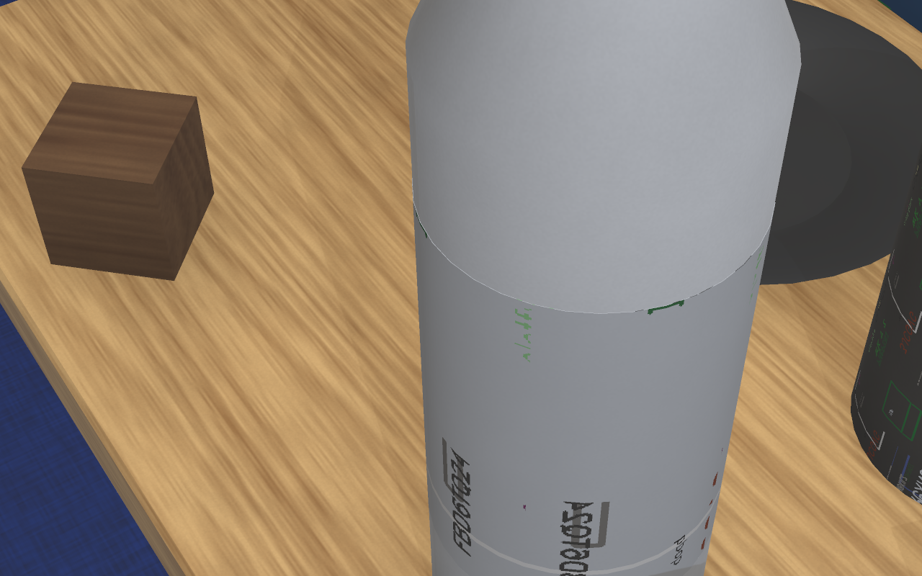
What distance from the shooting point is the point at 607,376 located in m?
0.301

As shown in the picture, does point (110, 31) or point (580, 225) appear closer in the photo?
point (580, 225)

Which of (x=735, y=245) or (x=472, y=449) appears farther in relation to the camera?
(x=472, y=449)

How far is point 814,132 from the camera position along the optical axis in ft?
1.788

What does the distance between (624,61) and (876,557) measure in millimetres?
225

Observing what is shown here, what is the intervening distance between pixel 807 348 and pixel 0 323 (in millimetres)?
1018

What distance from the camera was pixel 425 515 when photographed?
17.17 inches

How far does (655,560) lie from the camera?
0.357 m

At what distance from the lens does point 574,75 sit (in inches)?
10.03

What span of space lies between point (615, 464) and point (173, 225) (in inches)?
8.79

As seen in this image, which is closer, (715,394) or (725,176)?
(725,176)

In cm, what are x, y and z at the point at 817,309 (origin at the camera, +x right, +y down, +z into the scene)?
(11.7, 0.7, 49.0)

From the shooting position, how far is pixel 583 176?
0.859 feet

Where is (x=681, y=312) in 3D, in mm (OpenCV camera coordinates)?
(43, 5, 292)

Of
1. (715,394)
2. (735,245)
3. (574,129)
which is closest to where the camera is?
(574,129)

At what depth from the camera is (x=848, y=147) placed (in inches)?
21.22

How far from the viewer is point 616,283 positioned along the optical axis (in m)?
0.281

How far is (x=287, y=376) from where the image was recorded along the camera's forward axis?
0.473 meters

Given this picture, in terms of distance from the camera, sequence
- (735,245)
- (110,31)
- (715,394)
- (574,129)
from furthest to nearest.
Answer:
(110,31)
(715,394)
(735,245)
(574,129)

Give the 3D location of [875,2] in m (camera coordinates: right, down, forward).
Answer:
(0.169, -0.116, 0.606)

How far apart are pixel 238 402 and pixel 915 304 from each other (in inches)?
8.11

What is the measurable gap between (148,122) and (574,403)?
0.777ft

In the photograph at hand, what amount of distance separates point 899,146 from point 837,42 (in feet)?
0.195
